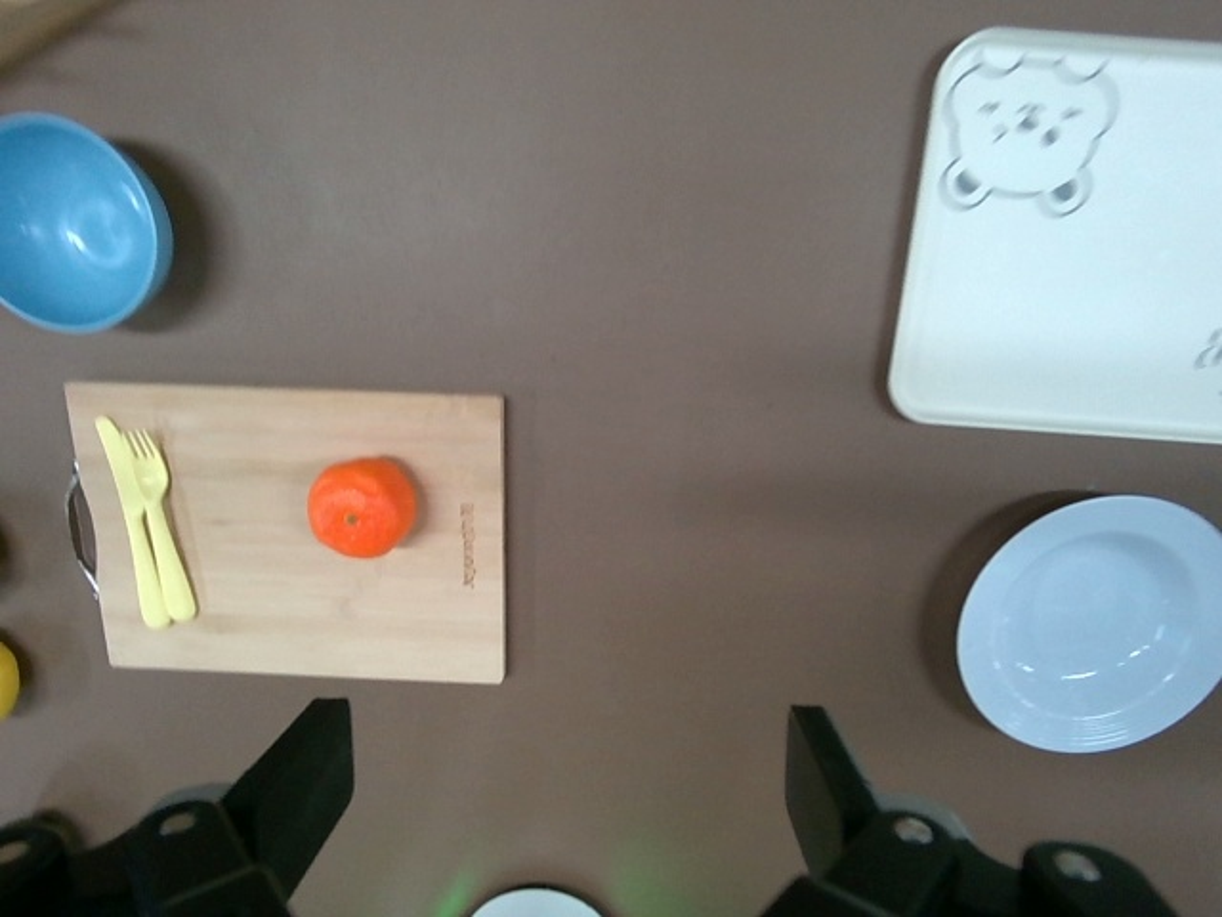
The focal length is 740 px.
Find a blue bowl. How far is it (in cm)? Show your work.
Position in the image: (73, 218)
Opposite edges: (86, 128), (86, 333)
Size in pixels = 333 - 128 = 205 px
Actual size ≈ 13.2 cm
Depth = focal length · actual size / size in pixels = 740 · 13.2 / 205 = 47.6 cm
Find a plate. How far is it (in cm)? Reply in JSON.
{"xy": [1091, 625], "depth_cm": 59.9}
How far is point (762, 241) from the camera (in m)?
0.531
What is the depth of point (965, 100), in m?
0.504
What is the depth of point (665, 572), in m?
0.597
